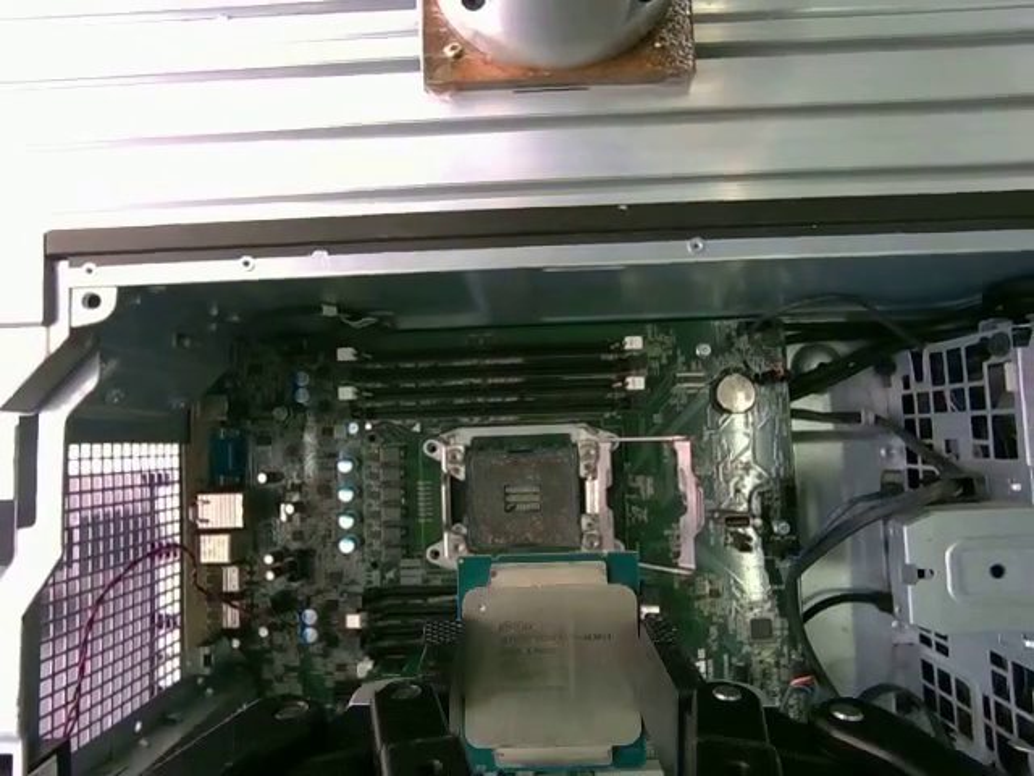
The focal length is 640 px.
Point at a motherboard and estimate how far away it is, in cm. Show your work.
Location: (407, 453)
Edges: (241, 511), (794, 511)
Span in pixels = 794 − 241 = 553 px
Physical span ≈ 28.4 cm
Distance = focal length × physical span ÷ span in pixels = 640 × 28.4 ÷ 553 = 32.9 cm
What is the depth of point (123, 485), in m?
0.263
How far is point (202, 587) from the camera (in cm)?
31.8
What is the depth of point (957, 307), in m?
0.322
